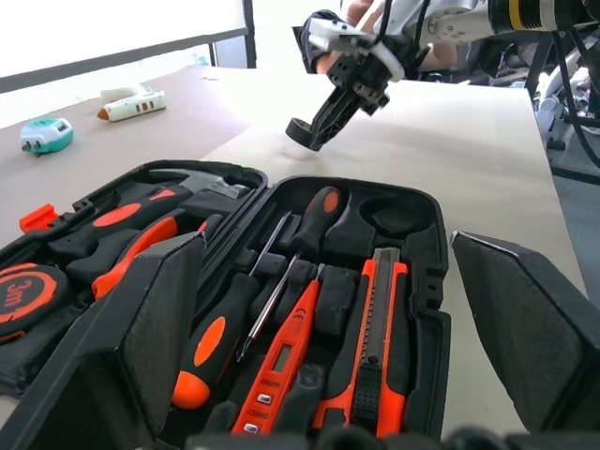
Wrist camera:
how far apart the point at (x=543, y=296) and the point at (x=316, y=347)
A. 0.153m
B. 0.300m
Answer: A. 0.153m
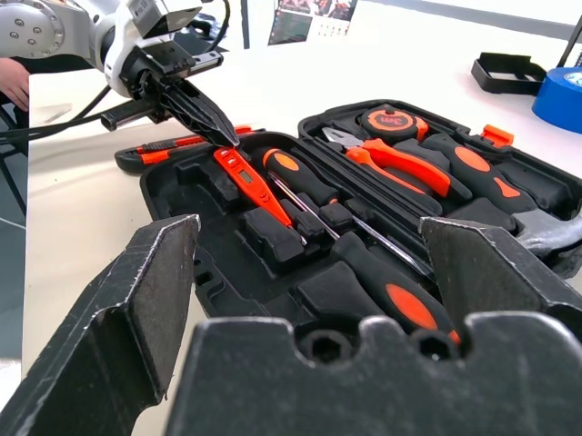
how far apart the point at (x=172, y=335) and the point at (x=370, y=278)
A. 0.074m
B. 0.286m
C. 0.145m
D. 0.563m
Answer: C. 0.145m
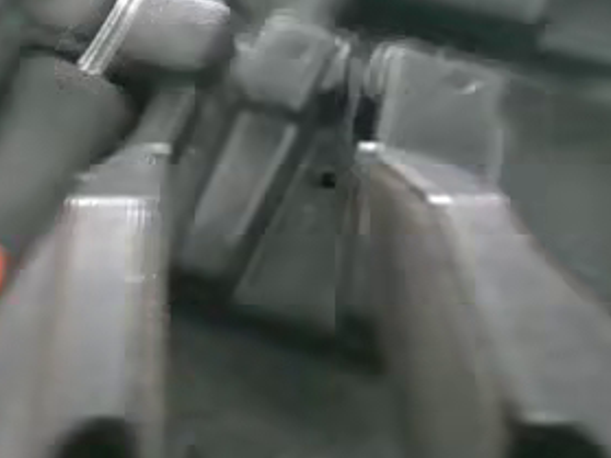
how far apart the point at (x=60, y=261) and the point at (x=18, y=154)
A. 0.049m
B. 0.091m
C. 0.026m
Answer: A. 0.049m
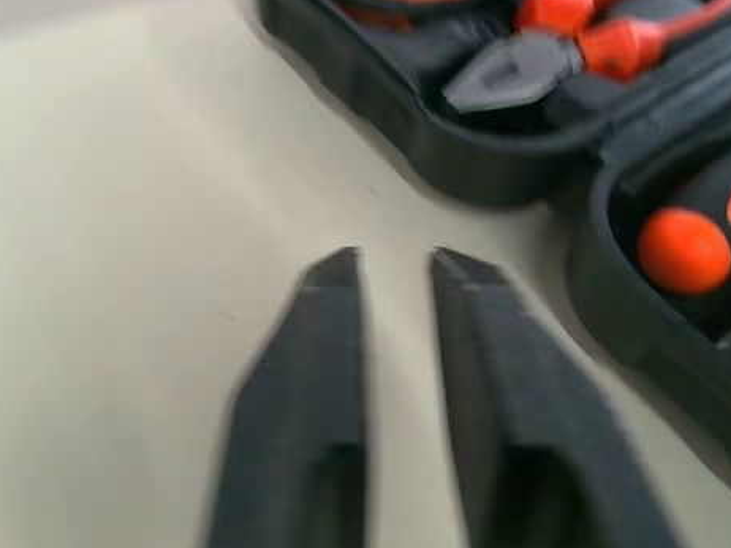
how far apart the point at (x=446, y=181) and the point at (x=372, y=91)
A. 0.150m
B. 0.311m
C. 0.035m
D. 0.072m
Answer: C. 0.035m
